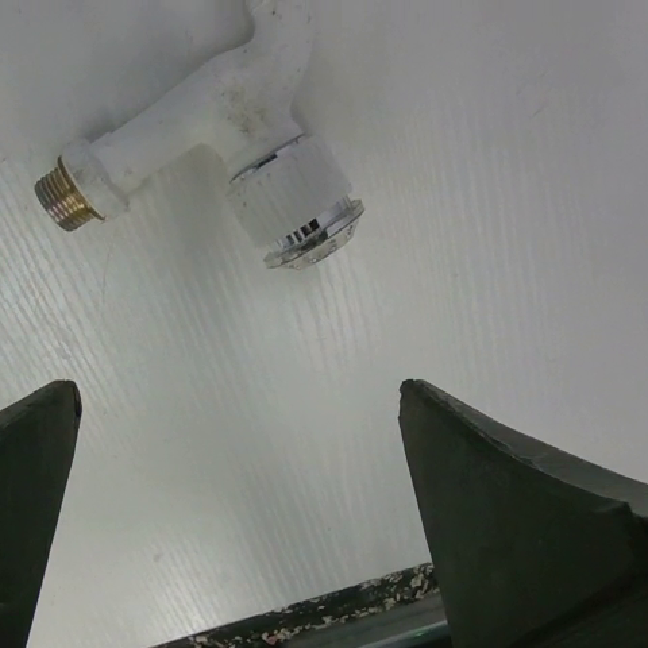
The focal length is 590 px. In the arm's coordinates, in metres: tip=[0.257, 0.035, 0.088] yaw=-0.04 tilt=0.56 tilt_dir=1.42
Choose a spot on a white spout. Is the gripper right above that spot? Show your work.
White spout: pixel (223, 111)
Going straight down, the gripper lands at: (223, 300)
Gap right in the picture ≈ 0.000 m
Gap up in the picture ≈ 0.069 m
Picture right, in the arm's axes = (cos(yaw), sin(yaw)) = (cos(-0.04), sin(-0.04)) = (0.999, -0.040)
Picture up, in the arm's axes = (-sin(yaw), cos(yaw)) = (0.040, 0.999)
Move = gap right * picture right + gap up * picture up = 0.000 * (0.999, -0.040) + 0.069 * (0.040, 0.999) = (0.003, 0.069) m
Goal = tip + move = (0.257, 0.035) + (0.003, 0.069) = (0.260, 0.104) m
Length of the move = sqrt(0.003^2 + 0.069^2) = 0.069 m
Lined up (within 0.02 m)? 0.069 >= 0.02, so no
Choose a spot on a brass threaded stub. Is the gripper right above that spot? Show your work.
Brass threaded stub: pixel (65, 203)
Going straight down, the gripper lands at: (223, 300)
Gap right in the picture ≈ -0.051 m
Gap up in the picture ≈ 0.041 m
Picture right, in the arm's axes = (cos(yaw), sin(yaw)) = (cos(-0.04), sin(-0.04)) = (0.999, -0.040)
Picture up, in the arm's axes = (-sin(yaw), cos(yaw)) = (0.040, 0.999)
Move = gap right * picture right + gap up * picture up = -0.051 * (0.999, -0.040) + 0.041 * (0.040, 0.999) = (-0.049, 0.043) m
Goal = tip + move = (0.257, 0.035) + (-0.049, 0.043) = (0.208, 0.078) m
Length of the move = sqrt((-0.049)^2 + 0.043^2) = 0.065 m
Lined up (within 0.02 m)? 0.065 >= 0.02, so no
